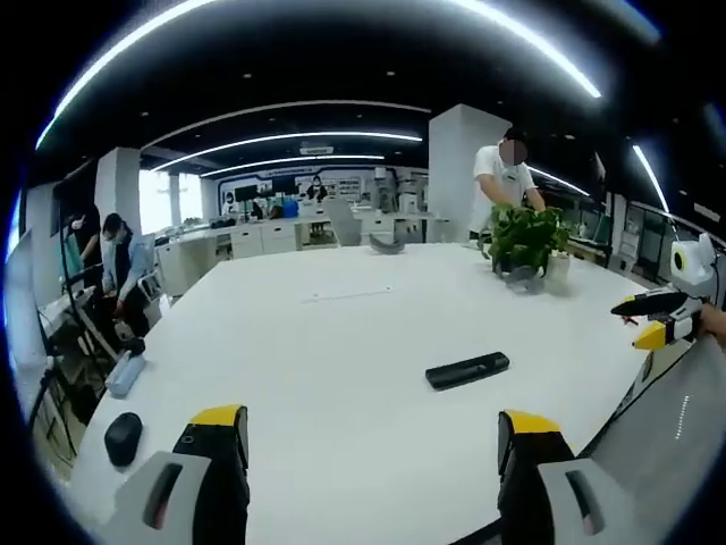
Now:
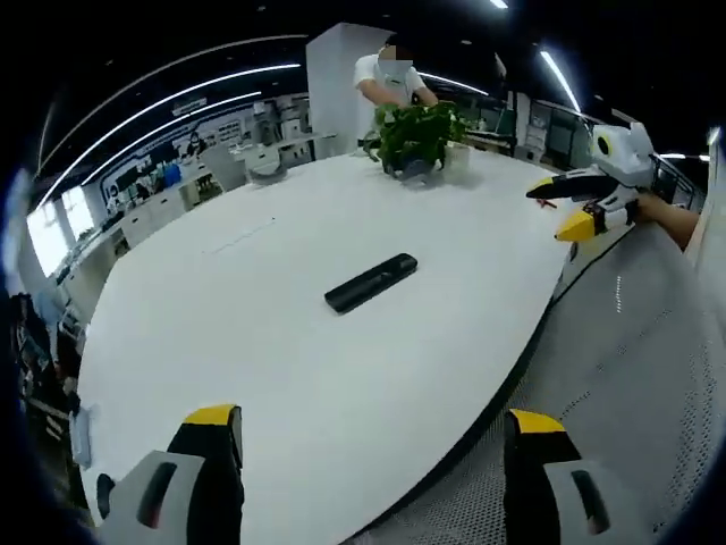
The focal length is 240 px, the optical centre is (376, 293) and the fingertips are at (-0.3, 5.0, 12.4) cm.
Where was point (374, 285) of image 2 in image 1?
[470, 374]
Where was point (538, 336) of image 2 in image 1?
[594, 446]
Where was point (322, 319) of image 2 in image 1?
[420, 391]
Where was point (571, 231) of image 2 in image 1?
[646, 338]
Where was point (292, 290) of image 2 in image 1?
[395, 358]
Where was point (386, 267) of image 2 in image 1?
[483, 360]
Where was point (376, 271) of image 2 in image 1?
[473, 362]
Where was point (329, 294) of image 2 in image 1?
[430, 371]
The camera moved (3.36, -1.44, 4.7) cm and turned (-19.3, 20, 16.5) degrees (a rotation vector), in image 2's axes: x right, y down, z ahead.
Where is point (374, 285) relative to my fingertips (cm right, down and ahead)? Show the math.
Same point in image 1: (470, 374)
Lens distortion: too large to triangulate
Depth by eye ≈ 33.1 cm
Right of the camera = (x - centre x) × depth / focal length = (374 - 376) × 33.1 / 240 = -0.3 cm
Down from the camera = (y - centre y) × depth / focal length = (285 - 293) × 33.1 / 240 = -1.1 cm
Offset = (right, down, depth) - fingertips = (-0.3, -1.1, 33.1) - (-0.3, 5.0, 12.4) = (0.0, -6.1, 20.7) cm
Between the fingers? no
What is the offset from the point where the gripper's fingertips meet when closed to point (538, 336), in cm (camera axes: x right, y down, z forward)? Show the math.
Same point in image 1: (594, 446)
Lens distortion: too large to triangulate
Depth by eye ≈ 26.9 cm
Right of the camera ≈ 22.0 cm
Down from the camera ≈ 5.8 cm
Offset = (right, down, depth) - fingertips = (22.0, 5.8, 26.9) - (-0.3, 5.0, 12.4) = (22.3, 0.8, 14.5) cm
Between the fingers? no
